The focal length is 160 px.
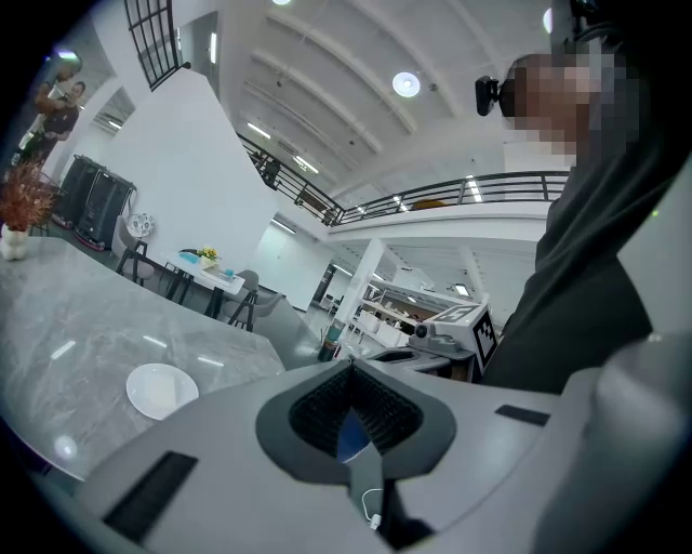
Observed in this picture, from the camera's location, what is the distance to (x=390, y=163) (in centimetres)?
415.3

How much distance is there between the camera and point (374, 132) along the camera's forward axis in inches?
163.94

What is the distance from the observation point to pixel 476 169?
3.125 m

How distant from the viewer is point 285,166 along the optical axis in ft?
13.372

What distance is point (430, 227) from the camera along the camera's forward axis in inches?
82.78

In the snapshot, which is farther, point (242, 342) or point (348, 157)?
point (348, 157)

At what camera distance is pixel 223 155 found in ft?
6.870

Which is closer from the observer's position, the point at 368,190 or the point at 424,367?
the point at 424,367

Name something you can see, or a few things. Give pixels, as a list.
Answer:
- plate (161, 390)

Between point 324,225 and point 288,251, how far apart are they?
5.069 ft

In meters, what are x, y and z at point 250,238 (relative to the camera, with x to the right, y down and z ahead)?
(-1.802, -0.748, 2.700)

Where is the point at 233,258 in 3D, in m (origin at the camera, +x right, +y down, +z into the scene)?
(-2.065, -0.378, 2.563)

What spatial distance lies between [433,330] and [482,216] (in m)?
2.118

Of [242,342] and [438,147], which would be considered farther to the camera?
[438,147]

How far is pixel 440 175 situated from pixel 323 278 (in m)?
5.173

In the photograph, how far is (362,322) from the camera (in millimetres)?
2406

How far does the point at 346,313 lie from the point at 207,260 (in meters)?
2.184

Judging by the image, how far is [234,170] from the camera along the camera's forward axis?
7.490ft
